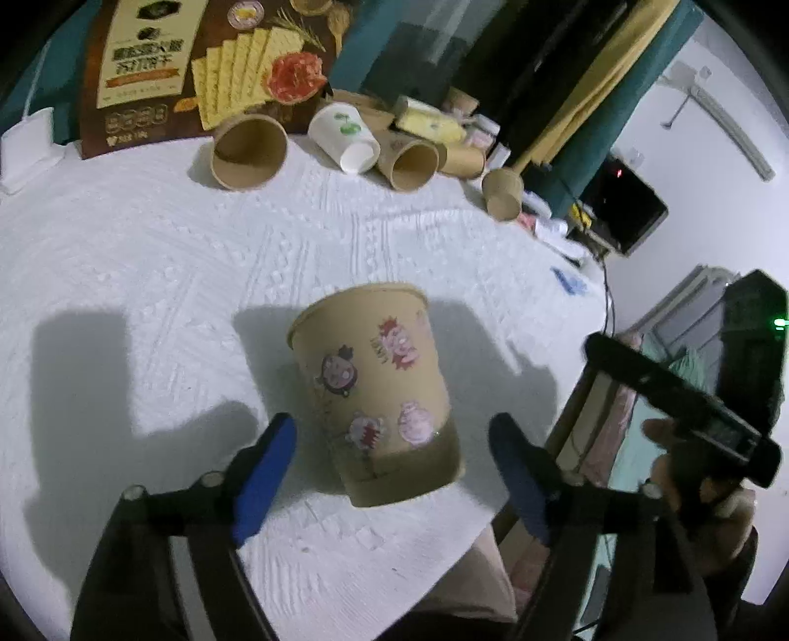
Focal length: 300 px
Input: To grasp the cartoon cup, what opening width is needed? A rough figure will do. Tell me briefly.
Output: Maybe 0.06 m.
Input: From where this photo was taken, how far away is the cartoon cup? A rough figure will do. Tell me briefly.
Output: Roughly 0.11 m from the viewpoint.
